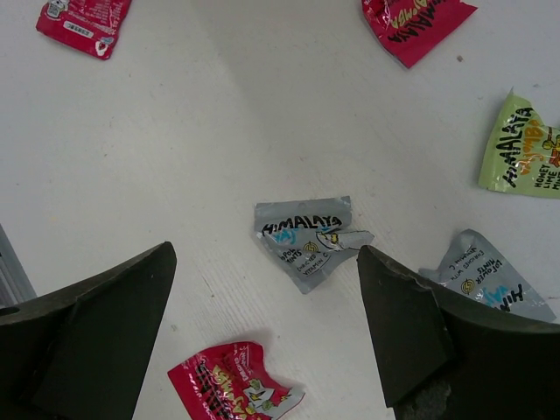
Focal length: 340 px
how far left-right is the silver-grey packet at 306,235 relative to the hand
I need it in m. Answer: From here, 0.028m right.
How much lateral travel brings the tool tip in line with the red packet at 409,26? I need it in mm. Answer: 131mm right, roughly.
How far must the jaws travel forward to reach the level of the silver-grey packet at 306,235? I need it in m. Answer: It's 0.091m.
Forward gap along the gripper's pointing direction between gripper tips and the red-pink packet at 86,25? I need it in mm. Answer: 306mm.
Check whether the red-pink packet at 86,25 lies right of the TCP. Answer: no
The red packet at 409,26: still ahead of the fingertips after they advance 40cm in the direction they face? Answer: no
